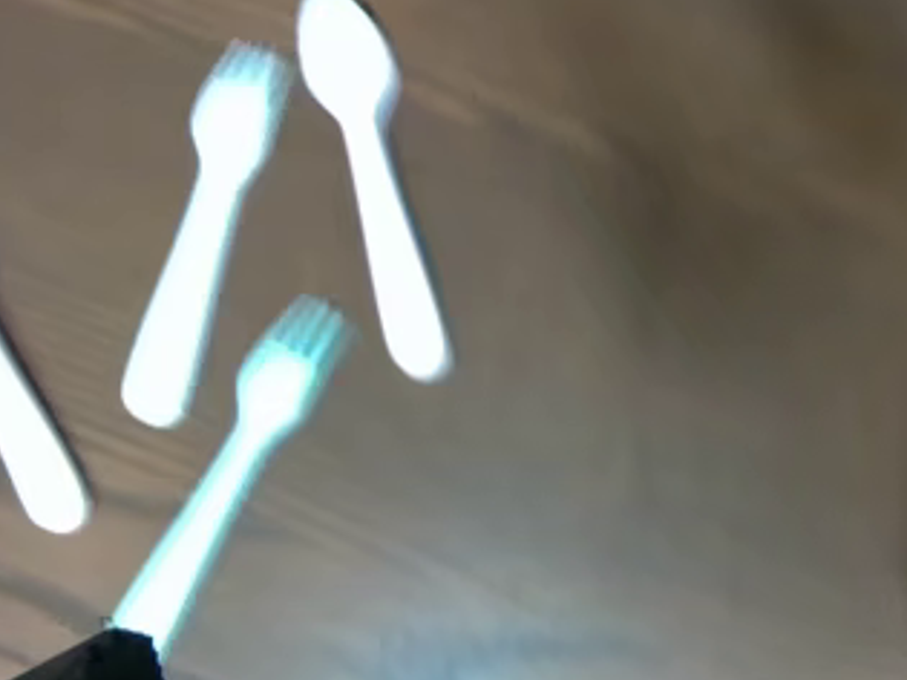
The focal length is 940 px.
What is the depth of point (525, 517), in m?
0.361
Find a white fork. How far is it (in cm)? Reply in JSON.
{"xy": [240, 102], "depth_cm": 38.6}
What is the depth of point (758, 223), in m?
0.376
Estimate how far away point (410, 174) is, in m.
0.383
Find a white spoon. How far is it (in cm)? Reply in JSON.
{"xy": [349, 73], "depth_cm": 38.6}
